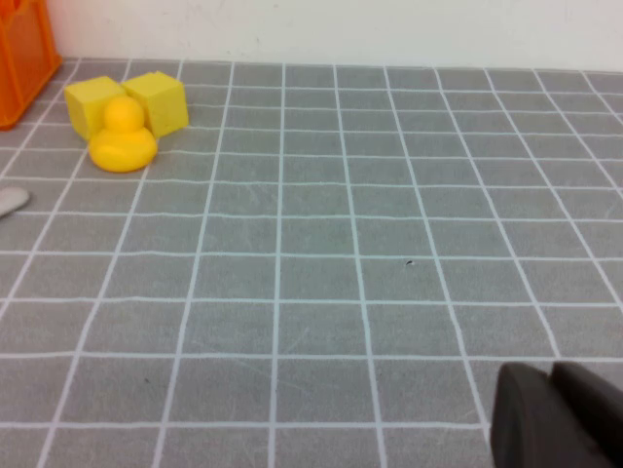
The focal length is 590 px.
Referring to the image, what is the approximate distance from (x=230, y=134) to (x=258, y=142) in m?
0.026

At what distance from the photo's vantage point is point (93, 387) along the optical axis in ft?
0.941

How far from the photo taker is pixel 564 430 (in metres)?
0.088

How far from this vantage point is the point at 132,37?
1.805ft

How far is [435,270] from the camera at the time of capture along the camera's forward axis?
363 mm

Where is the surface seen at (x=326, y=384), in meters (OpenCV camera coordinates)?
(0.008, 0.069, 0.295)

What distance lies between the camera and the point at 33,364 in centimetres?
29.5

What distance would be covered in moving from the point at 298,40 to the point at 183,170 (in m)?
0.208

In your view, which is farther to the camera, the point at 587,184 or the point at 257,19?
the point at 257,19

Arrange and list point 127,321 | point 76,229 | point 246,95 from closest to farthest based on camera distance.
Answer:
1. point 127,321
2. point 76,229
3. point 246,95

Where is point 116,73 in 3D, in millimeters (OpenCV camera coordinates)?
(-175, -156, 537)

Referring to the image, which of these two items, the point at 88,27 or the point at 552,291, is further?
the point at 88,27

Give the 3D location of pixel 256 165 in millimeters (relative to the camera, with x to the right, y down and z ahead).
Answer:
(-40, -61, 439)

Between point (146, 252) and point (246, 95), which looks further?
point (246, 95)

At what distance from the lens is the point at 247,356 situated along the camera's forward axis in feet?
1.003

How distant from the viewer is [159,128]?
454 mm

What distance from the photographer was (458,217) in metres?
0.404

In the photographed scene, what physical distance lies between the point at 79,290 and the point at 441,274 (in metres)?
0.212

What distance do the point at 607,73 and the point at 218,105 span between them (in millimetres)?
392

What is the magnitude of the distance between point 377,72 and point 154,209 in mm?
282

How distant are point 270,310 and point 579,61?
449 mm

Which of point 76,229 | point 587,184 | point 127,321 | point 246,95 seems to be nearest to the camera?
point 127,321

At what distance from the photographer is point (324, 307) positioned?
0.334m
